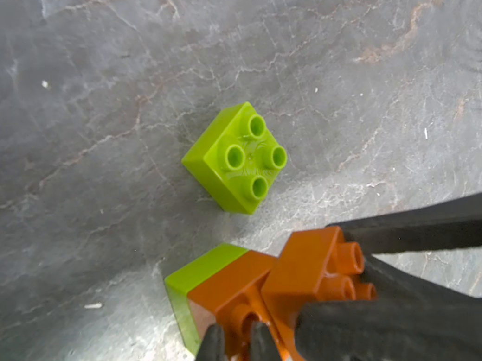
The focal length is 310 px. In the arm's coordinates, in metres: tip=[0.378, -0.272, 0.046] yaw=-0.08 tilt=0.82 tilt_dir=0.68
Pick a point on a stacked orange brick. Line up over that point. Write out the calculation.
Stacked orange brick: at (227, 294)
Where the gripper would land: (194, 316)
Offset right in the image ≈ 0.000 m
Offset up in the image ≈ 0.012 m
Image right, in the arm's axes = (cos(yaw), sin(yaw)) = (cos(-0.08), sin(-0.08)) = (0.997, -0.080)
Image up, in the arm's axes = (-sin(yaw), cos(yaw)) = (0.080, 0.997)
Move = offset right · image right + offset up · image up = 0.000 · (0.997, -0.080) + 0.012 · (0.080, 0.997) = (0.001, 0.012) m
Goal = tip + move = (0.378, -0.272) + (0.001, 0.012) = (0.379, -0.260) m
Length of the move = √(0.001² + 0.012²) = 0.012 m
Lined up already (within 0.02 m)? 0.012 < 0.02, so yes
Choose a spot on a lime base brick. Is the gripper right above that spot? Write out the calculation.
Lime base brick: at (201, 269)
Where the gripper would land: (194, 316)
Offset right in the image ≈ 0.006 m
Offset up in the image ≈ 0.015 m
Image right, in the arm's axes = (cos(yaw), sin(yaw)) = (cos(-0.08), sin(-0.08)) = (0.997, -0.080)
Image up, in the arm's axes = (-sin(yaw), cos(yaw)) = (0.080, 0.997)
Move = offset right · image right + offset up · image up = 0.006 · (0.997, -0.080) + 0.015 · (0.080, 0.997) = (0.007, 0.014) m
Goal = tip + move = (0.378, -0.272) + (0.007, 0.014) = (0.385, -0.258) m
Length of the move = √(0.007² + 0.014²) = 0.016 m
Lined up (within 0.02 m)? 0.016 < 0.02, so yes
